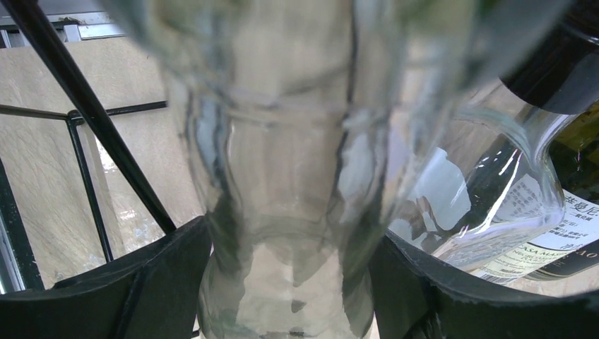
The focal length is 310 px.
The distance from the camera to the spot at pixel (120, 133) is 24.1 cm.
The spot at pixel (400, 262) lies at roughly 9.1 cm from the camera.
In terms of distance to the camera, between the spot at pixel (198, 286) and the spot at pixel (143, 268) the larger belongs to the spot at pixel (198, 286).
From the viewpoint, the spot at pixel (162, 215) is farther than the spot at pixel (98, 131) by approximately 3.6 cm.
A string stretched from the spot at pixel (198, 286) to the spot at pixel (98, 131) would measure 7.4 cm.
